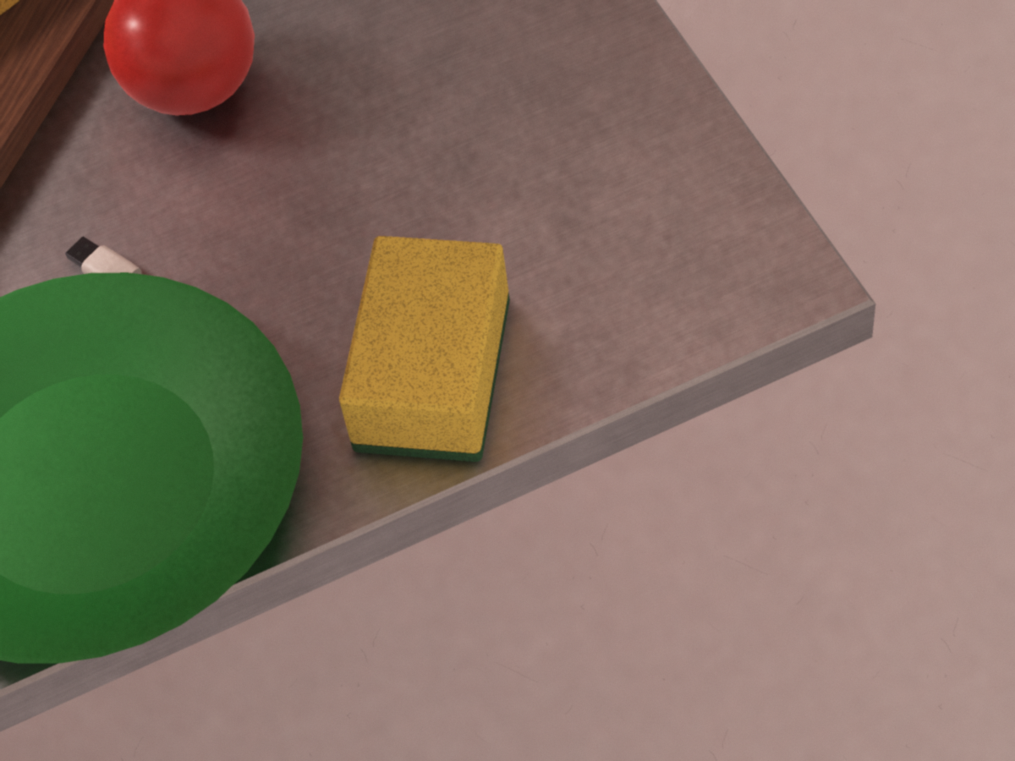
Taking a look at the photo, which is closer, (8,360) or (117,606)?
(117,606)

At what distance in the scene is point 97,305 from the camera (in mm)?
947

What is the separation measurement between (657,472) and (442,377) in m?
0.788

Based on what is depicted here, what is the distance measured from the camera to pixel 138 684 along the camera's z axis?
1.590 meters

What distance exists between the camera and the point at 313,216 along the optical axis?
0.988 metres

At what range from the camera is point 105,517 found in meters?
0.902

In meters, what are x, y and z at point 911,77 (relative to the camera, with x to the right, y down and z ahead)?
(0.348, -0.262, 1.851)

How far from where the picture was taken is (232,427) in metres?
0.917

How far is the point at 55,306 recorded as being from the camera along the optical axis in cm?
94.7

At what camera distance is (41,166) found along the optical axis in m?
1.017

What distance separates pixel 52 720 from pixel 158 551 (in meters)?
0.736

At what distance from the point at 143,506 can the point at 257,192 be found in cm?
17.4

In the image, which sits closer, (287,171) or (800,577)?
(287,171)

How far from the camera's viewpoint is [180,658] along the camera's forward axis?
1.599 m

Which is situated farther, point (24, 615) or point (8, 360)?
point (8, 360)

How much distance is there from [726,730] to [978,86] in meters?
0.638

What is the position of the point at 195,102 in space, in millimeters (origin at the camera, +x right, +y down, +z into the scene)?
(-145, -129, 998)

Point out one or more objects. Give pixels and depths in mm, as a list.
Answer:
- plug (98, 259): 973 mm
